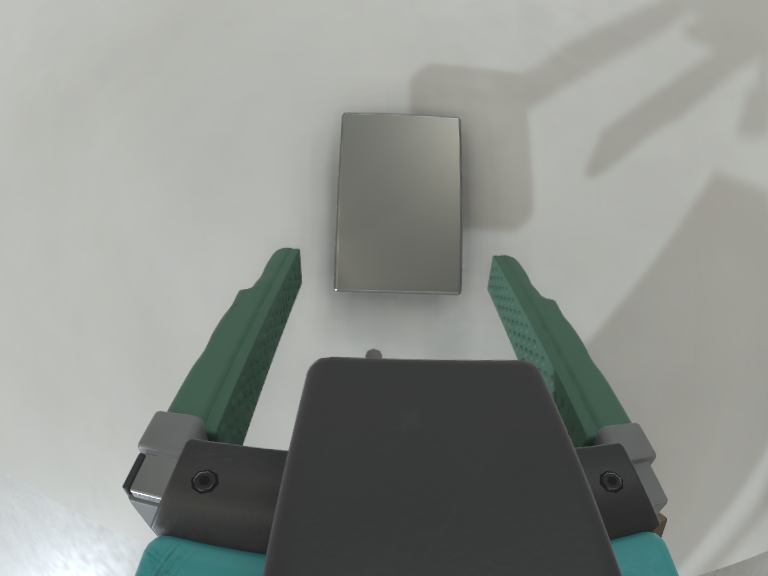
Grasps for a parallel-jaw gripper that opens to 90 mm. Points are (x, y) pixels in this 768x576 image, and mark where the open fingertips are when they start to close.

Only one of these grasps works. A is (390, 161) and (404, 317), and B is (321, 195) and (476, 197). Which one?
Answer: B

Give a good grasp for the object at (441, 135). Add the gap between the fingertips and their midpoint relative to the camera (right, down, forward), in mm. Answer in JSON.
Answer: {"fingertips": [[318, 205], [475, 209]], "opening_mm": 81, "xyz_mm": [7, -41, 200]}

